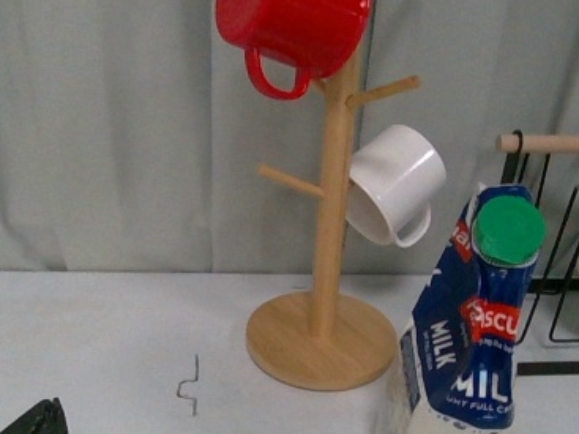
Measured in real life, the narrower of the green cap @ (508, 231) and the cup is the green cap.
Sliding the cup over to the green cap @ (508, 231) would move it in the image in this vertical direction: down.
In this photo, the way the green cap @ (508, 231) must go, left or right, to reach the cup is left.
